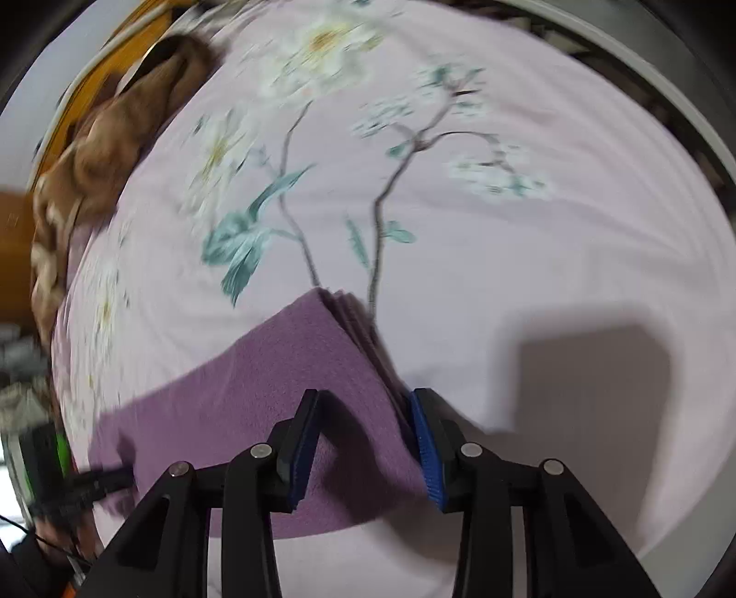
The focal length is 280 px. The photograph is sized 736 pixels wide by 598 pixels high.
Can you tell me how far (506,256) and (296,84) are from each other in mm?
275

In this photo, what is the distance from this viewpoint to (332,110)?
0.185 m

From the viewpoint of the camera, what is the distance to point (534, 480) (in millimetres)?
61

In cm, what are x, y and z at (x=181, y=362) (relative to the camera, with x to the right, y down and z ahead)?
(-17.3, 3.8, 22.4)

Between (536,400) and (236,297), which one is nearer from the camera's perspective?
(536,400)

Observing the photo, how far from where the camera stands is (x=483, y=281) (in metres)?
0.119

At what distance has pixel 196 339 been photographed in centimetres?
21.5

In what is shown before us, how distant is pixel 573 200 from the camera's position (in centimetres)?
9.6

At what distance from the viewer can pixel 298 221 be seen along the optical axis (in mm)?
179

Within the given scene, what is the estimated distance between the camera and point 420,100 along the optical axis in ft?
0.472

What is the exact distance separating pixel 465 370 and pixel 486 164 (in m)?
0.104

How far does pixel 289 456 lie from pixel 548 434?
0.106 meters

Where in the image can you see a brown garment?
(120, 134)

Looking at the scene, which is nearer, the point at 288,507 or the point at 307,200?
the point at 288,507

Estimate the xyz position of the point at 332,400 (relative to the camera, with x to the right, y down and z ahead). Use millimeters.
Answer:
(-14, 34, 119)

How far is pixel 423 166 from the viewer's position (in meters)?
0.139

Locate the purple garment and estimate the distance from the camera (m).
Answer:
(276, 368), 0.136 m

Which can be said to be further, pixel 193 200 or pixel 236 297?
pixel 193 200

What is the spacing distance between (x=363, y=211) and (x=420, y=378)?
0.097m
